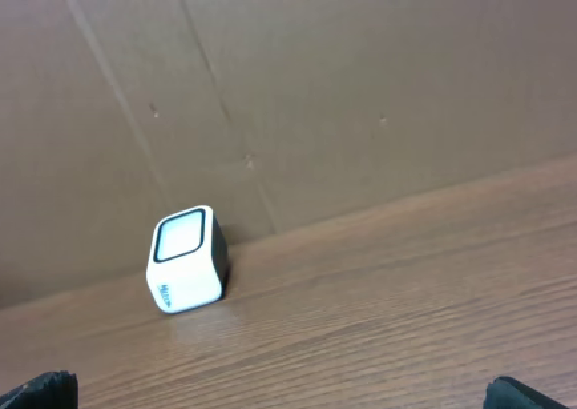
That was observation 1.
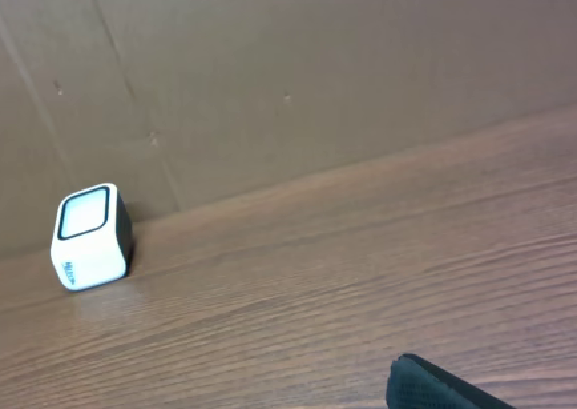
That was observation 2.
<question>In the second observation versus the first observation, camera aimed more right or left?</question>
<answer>Right</answer>
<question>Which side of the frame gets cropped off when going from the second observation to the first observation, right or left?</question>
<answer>Right</answer>
